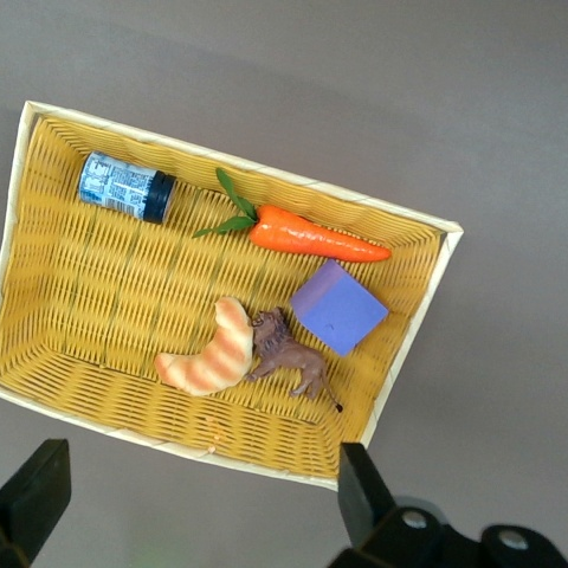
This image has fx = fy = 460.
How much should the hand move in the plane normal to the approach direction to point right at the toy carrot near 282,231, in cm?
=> 5.3 centimetres to the right, 8.0 centimetres up
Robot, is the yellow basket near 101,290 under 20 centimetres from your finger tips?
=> No
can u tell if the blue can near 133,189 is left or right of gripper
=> Left
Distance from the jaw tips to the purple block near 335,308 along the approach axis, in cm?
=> Around 26.2 centimetres
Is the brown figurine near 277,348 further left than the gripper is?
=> No
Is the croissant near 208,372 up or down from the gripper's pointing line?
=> Down
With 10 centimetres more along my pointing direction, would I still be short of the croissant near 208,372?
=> Yes
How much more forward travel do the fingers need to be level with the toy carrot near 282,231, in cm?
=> Around 27.6 centimetres
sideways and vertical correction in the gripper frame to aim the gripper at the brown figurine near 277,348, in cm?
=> 5.2 centimetres to the right, 3.8 centimetres down
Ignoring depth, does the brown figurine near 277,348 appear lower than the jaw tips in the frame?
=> No
